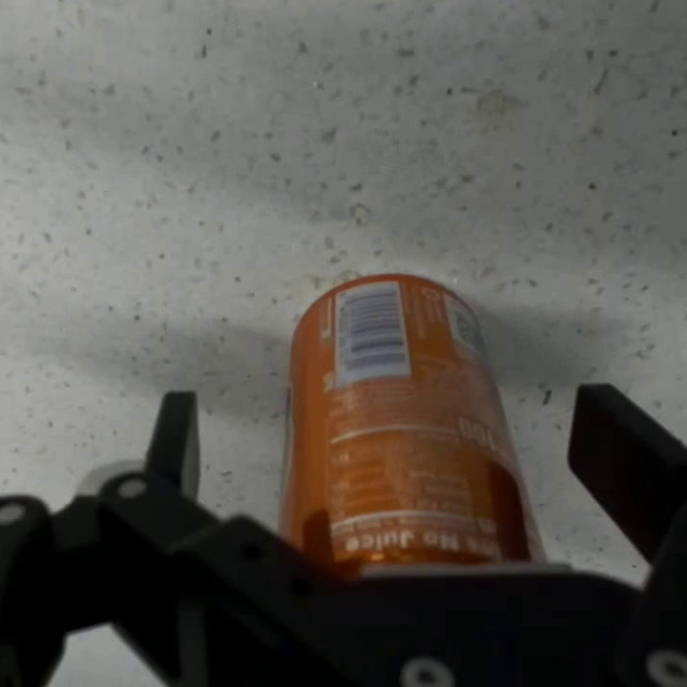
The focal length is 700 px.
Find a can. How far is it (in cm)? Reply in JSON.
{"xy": [402, 492], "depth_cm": 14.1}
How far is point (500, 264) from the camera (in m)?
0.195
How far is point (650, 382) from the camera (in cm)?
21.6
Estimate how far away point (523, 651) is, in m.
0.079
